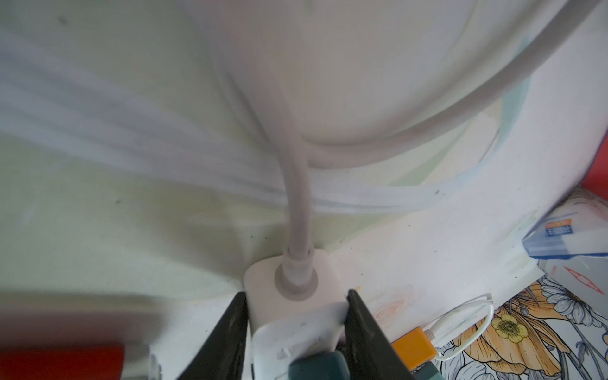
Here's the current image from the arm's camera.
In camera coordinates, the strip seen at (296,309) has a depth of 8.1 cm.
